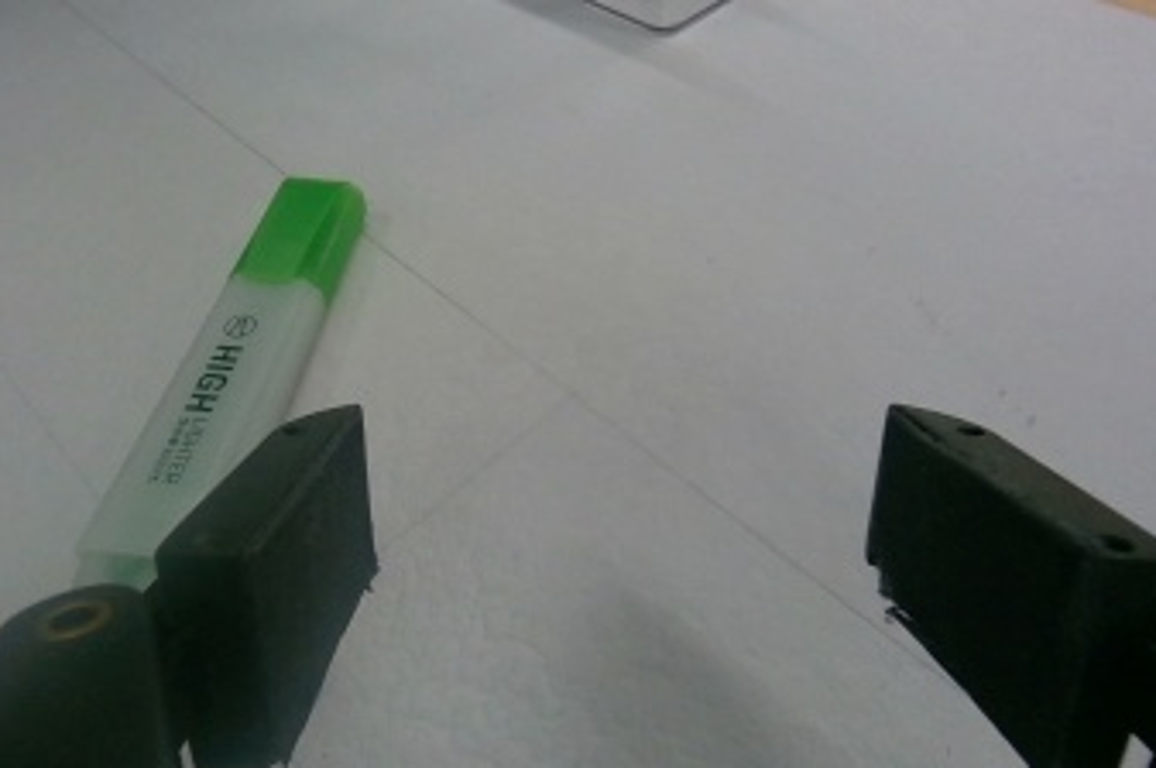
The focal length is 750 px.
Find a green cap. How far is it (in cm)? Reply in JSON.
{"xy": [300, 248], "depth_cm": 18.5}
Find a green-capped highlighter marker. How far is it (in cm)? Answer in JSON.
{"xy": [231, 392], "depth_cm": 15.7}
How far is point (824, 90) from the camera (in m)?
0.260
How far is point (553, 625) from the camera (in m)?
0.145
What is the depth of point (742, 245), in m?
0.211
